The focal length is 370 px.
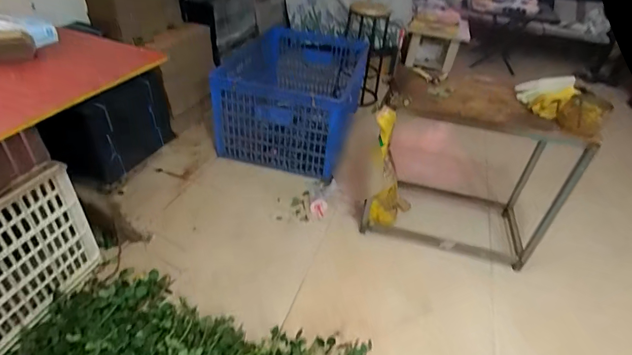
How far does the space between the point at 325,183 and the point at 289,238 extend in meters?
0.516

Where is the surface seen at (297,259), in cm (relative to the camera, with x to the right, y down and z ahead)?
(-8.9, 40.7, 184.9)

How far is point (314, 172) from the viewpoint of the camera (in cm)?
235.4

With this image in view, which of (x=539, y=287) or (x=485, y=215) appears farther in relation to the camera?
(x=485, y=215)

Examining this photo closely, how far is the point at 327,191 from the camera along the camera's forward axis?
7.187ft

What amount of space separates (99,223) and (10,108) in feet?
2.174

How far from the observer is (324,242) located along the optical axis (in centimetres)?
191.4

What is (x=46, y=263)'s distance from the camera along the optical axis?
1.407 metres

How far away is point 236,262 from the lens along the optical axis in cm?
178.7

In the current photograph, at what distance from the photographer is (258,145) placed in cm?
232.8

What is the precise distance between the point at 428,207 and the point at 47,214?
1899 millimetres

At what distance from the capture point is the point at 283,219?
2.003 meters

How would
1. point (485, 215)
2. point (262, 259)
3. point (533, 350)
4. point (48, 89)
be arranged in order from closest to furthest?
point (48, 89)
point (533, 350)
point (262, 259)
point (485, 215)

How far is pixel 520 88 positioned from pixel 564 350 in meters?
1.153

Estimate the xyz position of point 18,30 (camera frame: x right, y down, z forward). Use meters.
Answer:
(-1.094, -0.542, 1.378)

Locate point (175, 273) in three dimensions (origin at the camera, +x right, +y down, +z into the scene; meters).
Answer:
(-0.647, 0.440, 1.722)

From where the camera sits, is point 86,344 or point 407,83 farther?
point 407,83

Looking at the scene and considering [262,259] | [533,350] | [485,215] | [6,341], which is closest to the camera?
[6,341]

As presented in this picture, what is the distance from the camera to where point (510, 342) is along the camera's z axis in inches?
60.01

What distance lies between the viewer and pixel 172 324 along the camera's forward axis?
4.369 feet

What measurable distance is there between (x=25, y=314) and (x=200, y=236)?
28.41 inches

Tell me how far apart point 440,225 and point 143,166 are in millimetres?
1824

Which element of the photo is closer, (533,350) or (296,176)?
(533,350)
